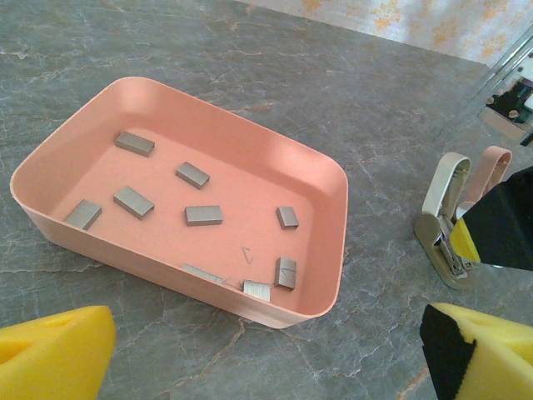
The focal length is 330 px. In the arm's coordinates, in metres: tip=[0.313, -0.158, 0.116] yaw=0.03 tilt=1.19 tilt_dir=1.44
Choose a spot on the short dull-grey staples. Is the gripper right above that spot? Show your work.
Short dull-grey staples: at (204, 216)
Spot straight below the gripper: (197, 391)
Offset right in the image ~ -0.010 m, after correcting for the viewing angle (in raw pixels, the point is right of the landing spot)
Offset up in the image ~ 0.105 m
Image right, in the arm's axes = (cos(yaw), sin(yaw)) = (cos(0.03), sin(0.03)) = (1.000, 0.030)
Image up, in the arm's axes = (-sin(yaw), cos(yaw)) = (-0.030, 1.000)
Move = offset right * image right + offset up * image up = -0.010 * (1.000, 0.030) + 0.105 * (-0.030, 1.000) = (-0.013, 0.105) m
New position = tip + move = (0.313, -0.158) + (-0.013, 0.105) = (0.300, -0.053) m
Distance to move = sqrt((-0.013)**2 + 0.105**2) = 0.106 m
Lined up (within 0.02 m)? 0.106 >= 0.02, so no
